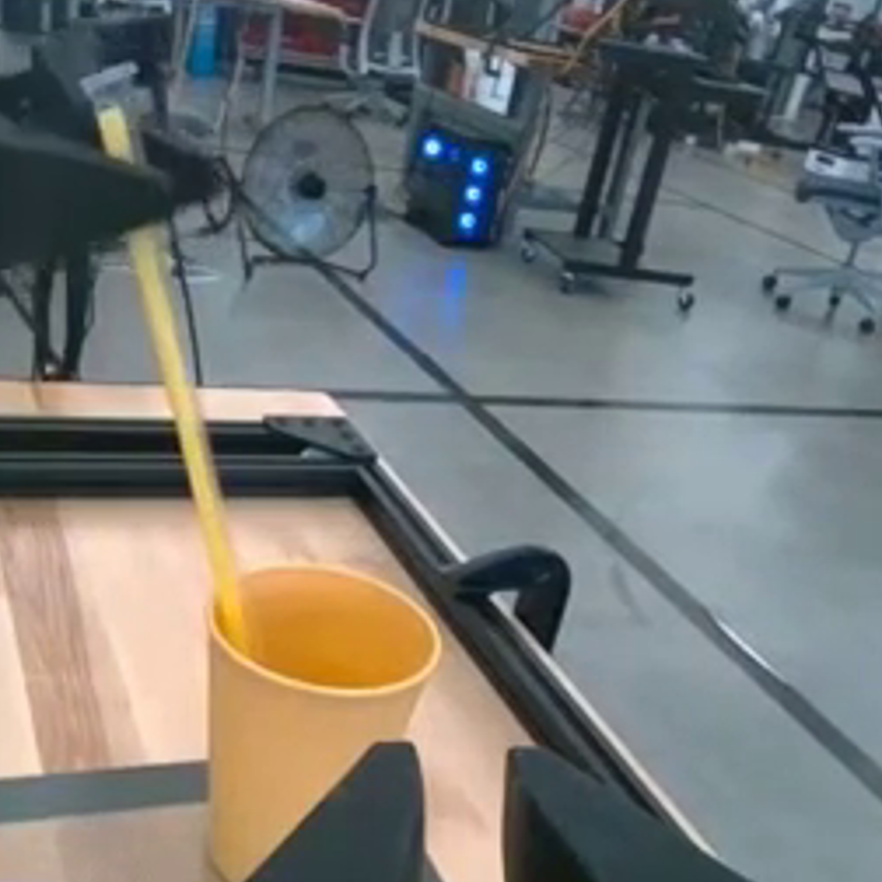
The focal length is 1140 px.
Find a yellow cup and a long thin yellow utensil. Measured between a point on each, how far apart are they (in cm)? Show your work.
Yellow cup: at (309, 698), depth: about 35.3 cm
Long thin yellow utensil: at (148, 246), depth: about 32.6 cm
Difference in the image plane: about 14.0 cm
Depth difference = 35.3 - 32.6 = 2.7 cm
Straight-line distance = sqrt(difference in the image plane^2 + depth difference^2) = sqrt(14.0^2 + 2.7^2) = 14.3 cm
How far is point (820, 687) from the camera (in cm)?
233.1
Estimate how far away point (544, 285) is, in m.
4.763
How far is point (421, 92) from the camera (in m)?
4.884
